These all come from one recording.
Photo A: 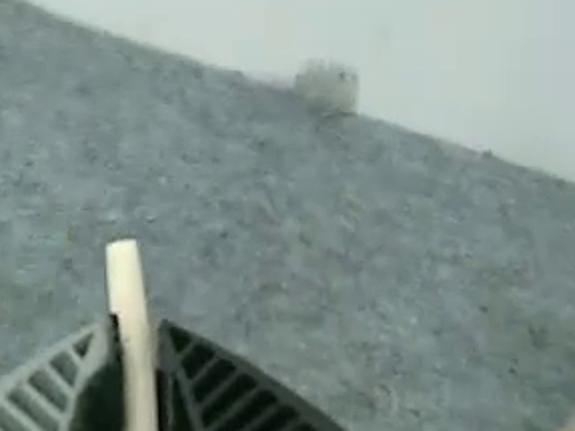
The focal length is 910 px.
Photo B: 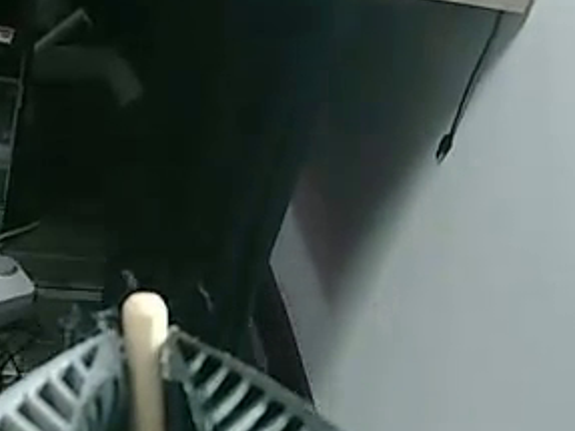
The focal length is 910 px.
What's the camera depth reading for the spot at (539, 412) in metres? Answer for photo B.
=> 0.620m
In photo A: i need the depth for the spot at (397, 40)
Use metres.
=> 0.420m
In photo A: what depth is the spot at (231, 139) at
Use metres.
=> 0.378m
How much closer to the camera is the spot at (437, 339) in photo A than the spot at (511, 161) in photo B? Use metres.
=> 0.327m
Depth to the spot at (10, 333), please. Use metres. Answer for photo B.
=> 1.054m
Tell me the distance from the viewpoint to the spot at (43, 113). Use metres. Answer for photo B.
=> 1.191m
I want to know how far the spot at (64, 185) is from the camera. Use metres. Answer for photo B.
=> 1.227m
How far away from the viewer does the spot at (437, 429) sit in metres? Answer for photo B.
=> 0.733m
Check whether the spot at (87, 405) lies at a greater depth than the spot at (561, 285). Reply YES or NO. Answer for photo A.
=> NO
